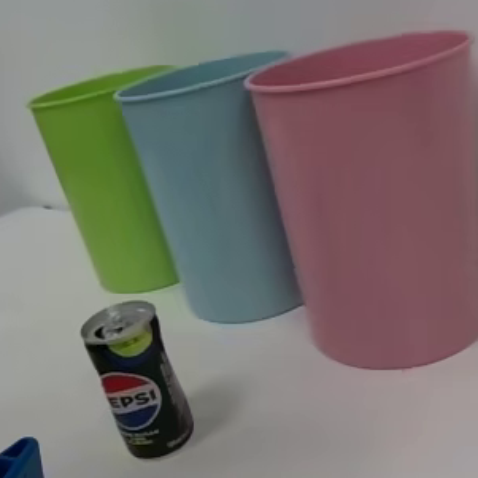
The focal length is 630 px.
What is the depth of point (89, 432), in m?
0.491
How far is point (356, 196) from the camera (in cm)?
41.8
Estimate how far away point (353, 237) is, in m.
0.434
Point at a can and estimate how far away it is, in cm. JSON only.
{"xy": [132, 366], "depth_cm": 40.9}
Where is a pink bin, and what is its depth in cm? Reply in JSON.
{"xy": [373, 175], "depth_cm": 40.9}
